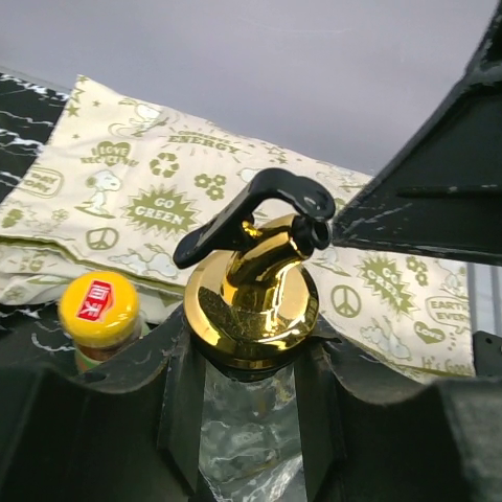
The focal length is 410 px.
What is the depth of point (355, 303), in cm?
37.5
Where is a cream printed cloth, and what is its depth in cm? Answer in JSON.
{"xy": [129, 175], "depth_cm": 41.5}
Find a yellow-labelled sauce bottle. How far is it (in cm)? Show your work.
Position in the image: (98, 305)
Opposite edges: (65, 330), (138, 302)
Span in the image = sqrt((138 - 65)^2 + (330 - 302)^2) = 78 px
True span: about 3.1 cm
Distance = focal length * true span / span in the image = 410 * 3.1 / 78 = 16.3 cm
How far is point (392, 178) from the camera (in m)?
0.163
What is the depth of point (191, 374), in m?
0.077
